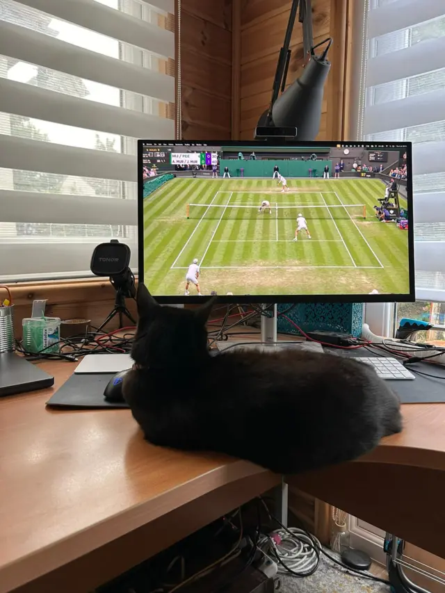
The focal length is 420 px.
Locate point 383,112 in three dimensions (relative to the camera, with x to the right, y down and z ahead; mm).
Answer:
(571, -651, 1484)

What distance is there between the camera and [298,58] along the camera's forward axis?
1.72 m

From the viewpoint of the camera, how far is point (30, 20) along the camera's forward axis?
1.33 metres

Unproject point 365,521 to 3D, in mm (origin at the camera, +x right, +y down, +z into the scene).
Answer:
(358, 563, 1049)

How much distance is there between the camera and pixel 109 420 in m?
0.69

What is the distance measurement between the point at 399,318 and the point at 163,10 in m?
1.48

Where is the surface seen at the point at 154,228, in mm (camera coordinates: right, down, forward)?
(-175, -176, 1078)

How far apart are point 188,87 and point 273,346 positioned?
1.30 m

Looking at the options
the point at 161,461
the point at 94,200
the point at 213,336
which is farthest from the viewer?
the point at 94,200

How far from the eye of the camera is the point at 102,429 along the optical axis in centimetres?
65

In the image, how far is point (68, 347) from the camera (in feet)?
3.93

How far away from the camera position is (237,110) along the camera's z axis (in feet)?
6.39

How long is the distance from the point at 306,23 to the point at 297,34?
626mm

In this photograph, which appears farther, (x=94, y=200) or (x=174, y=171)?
(x=94, y=200)

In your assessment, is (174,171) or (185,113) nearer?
(174,171)

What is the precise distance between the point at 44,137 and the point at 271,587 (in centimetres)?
157

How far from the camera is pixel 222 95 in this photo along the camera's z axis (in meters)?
1.93

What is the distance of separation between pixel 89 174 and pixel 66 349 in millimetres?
640

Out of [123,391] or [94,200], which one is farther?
[94,200]

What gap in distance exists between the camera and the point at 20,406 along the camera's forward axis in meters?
0.74

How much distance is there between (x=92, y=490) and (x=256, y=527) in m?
1.14

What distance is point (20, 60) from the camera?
1292 mm

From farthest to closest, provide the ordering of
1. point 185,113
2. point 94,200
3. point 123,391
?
point 185,113, point 94,200, point 123,391
